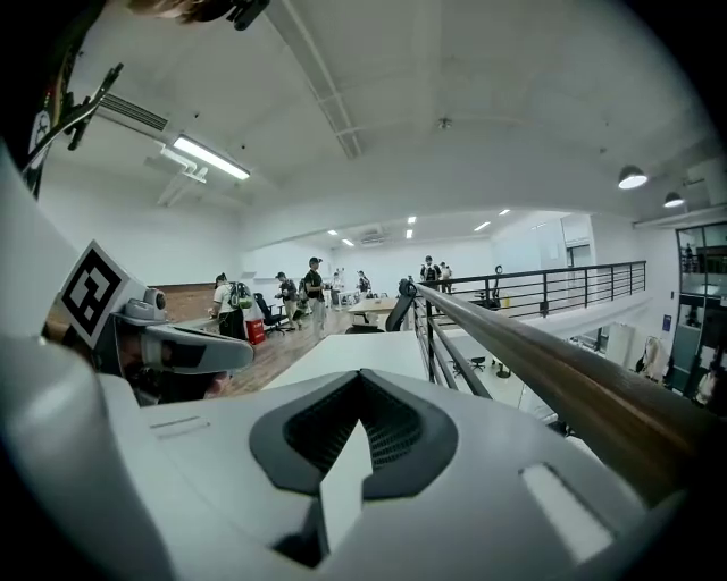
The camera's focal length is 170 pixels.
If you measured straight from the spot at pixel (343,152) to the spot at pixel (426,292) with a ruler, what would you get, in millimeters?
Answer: roughly 3010 millimeters
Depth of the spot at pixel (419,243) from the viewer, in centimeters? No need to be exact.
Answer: roughly 580 centimeters
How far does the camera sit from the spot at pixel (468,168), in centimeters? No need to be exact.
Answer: roughly 232 centimeters
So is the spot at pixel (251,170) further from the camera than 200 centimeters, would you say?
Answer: yes
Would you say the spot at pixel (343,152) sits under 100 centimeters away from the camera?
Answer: no
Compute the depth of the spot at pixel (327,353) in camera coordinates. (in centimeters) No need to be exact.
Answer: roughly 90 centimeters
